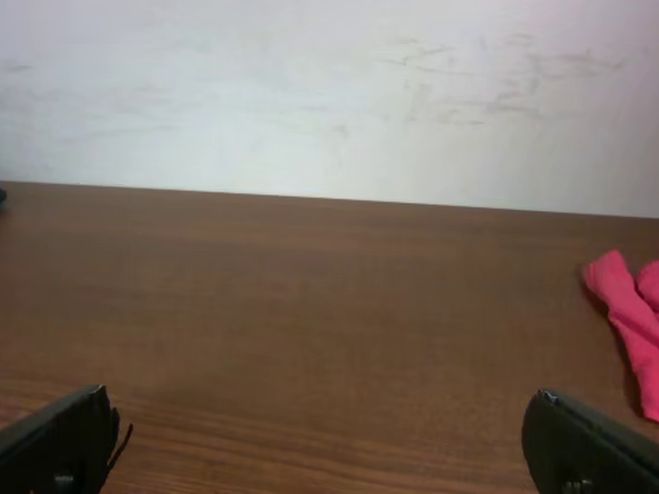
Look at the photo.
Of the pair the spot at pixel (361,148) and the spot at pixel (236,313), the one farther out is the spot at pixel (361,148).
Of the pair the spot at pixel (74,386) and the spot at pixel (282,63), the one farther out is the spot at pixel (282,63).
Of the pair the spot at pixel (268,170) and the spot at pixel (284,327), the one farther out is the spot at pixel (268,170).
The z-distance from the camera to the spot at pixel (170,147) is 63.0 centimeters.
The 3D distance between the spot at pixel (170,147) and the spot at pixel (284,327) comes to 37.4 centimeters.
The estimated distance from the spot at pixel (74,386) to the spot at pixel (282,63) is 42.4 centimeters.
